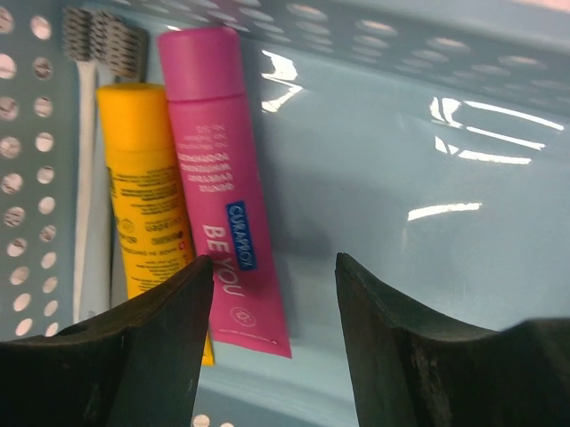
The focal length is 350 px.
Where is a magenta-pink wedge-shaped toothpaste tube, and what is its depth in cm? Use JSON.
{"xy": [200, 58], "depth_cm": 11.4}
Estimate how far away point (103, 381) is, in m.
0.060
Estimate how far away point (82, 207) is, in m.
0.173
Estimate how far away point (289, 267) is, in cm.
17.3
